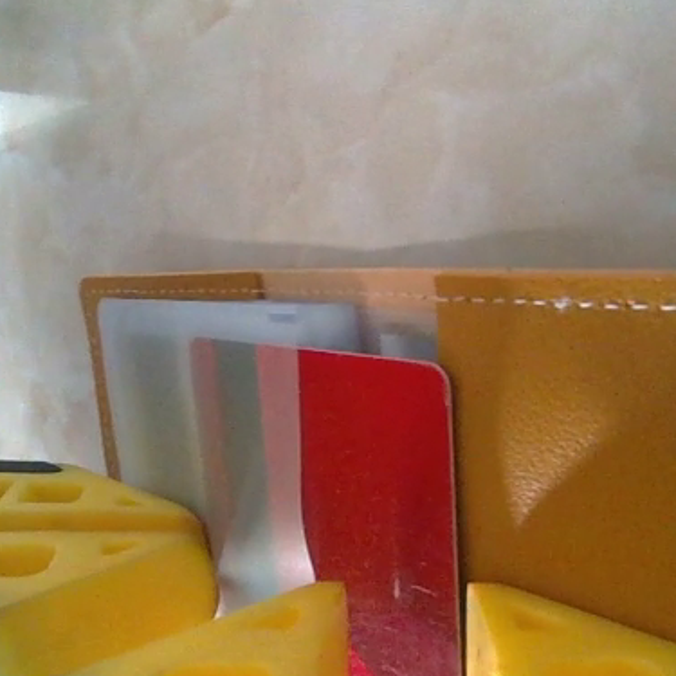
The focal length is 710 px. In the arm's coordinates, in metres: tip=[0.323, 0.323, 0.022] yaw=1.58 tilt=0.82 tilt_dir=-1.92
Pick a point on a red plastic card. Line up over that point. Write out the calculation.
Red plastic card: pixel (374, 487)
Spot straight below the gripper: (426, 611)
Error right in the picture ≈ -0.010 m
Error up in the picture ≈ 0.016 m
Picture right, in the arm's axes = (cos(yaw), sin(yaw)) = (cos(1.58), sin(1.58)) = (-0.009, 1.000)
Picture up, in the arm's axes = (-sin(yaw), cos(yaw)) = (-1.000, -0.009)
Move = error right × picture right + error up × picture up = -0.010 × (-0.009, 1.000) + 0.016 × (-1.000, -0.009) = (-0.016, -0.010) m
Goal = tip + move = (0.323, 0.323) + (-0.016, -0.010) = (0.307, 0.313) m
Length of the move = √((-0.016)² + (-0.010)²) = 0.019 m
Already lined up (within 0.02 m)? 0.019 < 0.02, so yes
